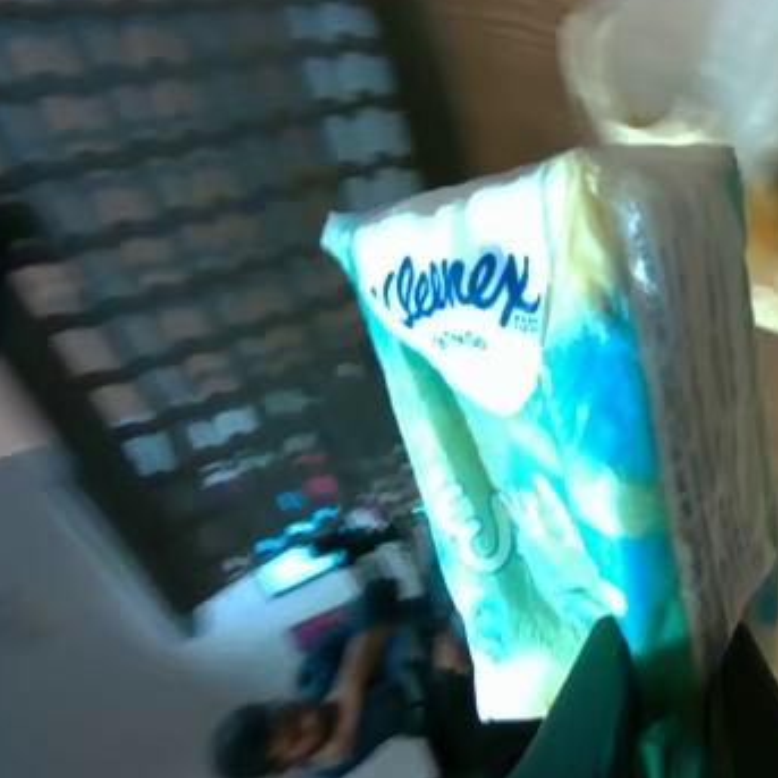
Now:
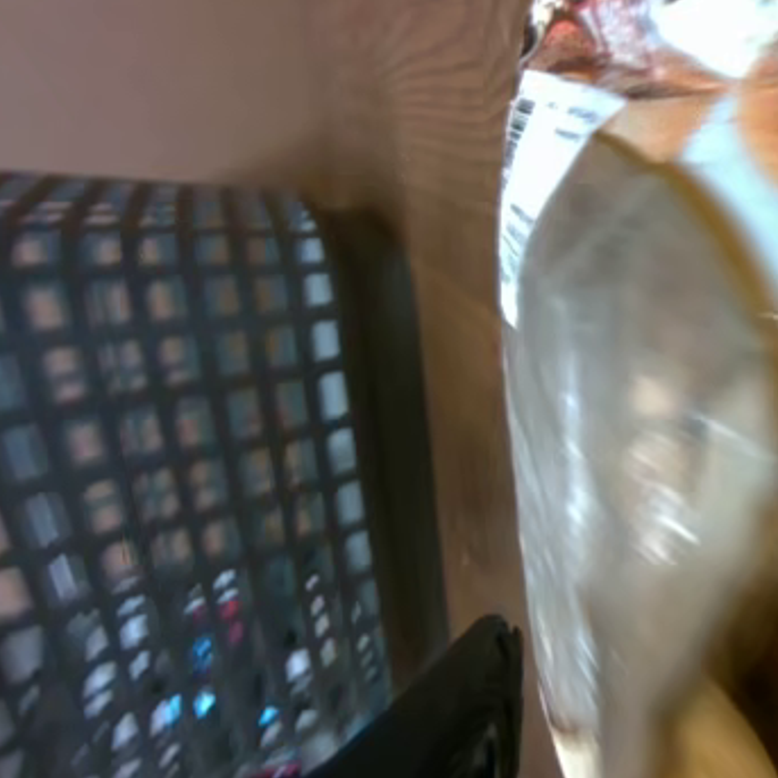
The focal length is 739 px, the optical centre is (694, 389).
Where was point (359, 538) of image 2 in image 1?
hidden
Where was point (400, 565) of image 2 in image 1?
hidden
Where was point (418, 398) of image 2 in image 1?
[466, 117]
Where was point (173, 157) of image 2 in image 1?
out of view
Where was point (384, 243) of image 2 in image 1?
out of view
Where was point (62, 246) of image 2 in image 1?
out of view
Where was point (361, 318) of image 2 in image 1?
[400, 31]
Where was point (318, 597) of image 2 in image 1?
hidden
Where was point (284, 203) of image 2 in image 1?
out of view
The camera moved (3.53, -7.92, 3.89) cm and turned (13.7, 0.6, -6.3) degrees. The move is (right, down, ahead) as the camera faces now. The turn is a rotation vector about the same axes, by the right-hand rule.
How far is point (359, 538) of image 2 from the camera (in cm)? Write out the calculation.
In image 1: hidden, so can't triangulate
Depth ≈ 46.4 cm
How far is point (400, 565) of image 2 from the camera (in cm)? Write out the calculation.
In image 1: hidden, so can't triangulate
Depth ≈ 48.9 cm
